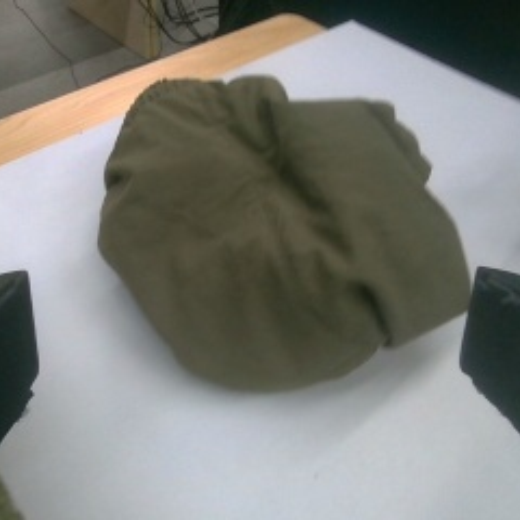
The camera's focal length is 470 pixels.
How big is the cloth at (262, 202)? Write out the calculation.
Physical span ≈ 19.6 cm
Edges: (200, 80), (348, 372)
Apparent span = √((348 - 200)² + (372 - 80)²) = 327 px
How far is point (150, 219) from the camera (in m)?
0.274
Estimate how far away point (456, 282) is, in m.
0.251
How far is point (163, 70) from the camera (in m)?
0.550
